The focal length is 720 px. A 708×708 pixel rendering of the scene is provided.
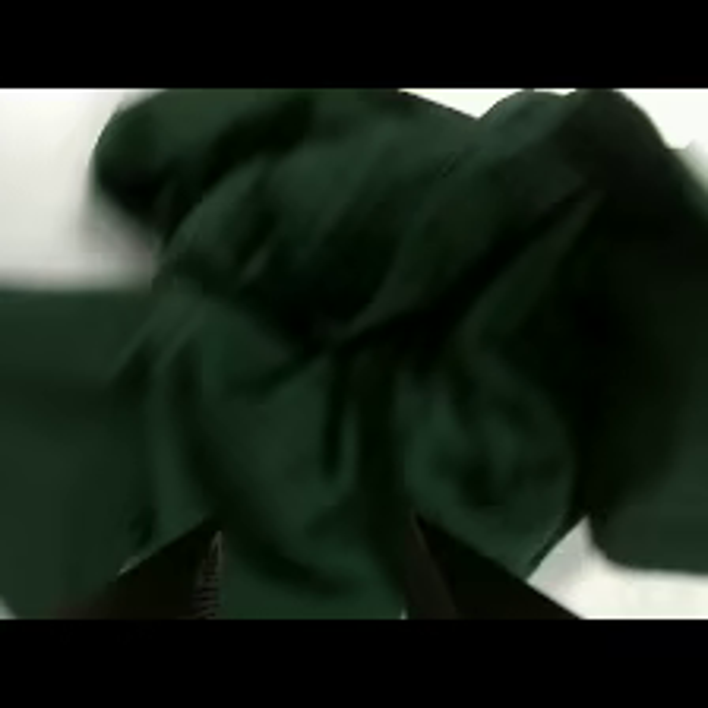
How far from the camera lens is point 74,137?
34.4 cm

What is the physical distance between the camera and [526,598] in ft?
0.46

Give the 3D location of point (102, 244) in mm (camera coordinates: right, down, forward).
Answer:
(-94, -68, 332)

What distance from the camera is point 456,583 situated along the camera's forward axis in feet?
0.49

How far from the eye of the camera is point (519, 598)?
0.457 feet

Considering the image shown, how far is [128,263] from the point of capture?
1.088 ft

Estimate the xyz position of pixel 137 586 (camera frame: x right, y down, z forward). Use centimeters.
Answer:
(-3.4, 3.8, 14.3)

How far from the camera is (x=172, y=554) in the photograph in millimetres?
161

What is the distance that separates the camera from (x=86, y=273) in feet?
1.08

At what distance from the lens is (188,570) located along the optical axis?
155mm

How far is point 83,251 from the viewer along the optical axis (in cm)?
33.1
